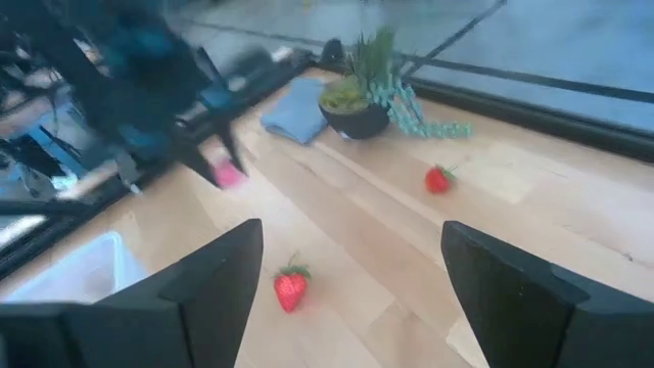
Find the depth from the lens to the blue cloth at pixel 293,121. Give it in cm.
Its depth is about 53.5cm.
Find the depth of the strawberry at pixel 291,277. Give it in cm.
Its depth is about 31.8cm.
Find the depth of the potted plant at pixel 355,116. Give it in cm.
Its depth is about 42.4cm.
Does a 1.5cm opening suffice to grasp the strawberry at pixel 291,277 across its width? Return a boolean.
false
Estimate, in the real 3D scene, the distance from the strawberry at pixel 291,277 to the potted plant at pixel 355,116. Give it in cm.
roughly 21.8cm
